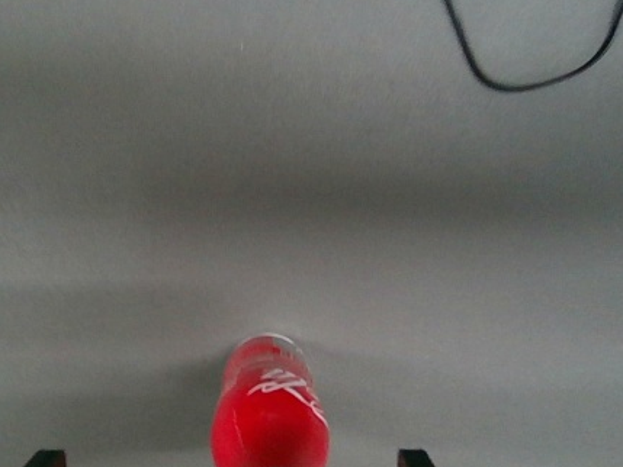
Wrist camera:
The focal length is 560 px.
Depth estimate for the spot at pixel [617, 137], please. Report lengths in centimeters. 36.6 cm
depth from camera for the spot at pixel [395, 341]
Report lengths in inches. 13.8 in
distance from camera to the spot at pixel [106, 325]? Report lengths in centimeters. 32.9 cm
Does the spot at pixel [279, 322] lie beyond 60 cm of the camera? no
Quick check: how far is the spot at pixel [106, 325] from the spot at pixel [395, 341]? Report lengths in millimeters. 178 mm
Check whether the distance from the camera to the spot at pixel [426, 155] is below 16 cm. no
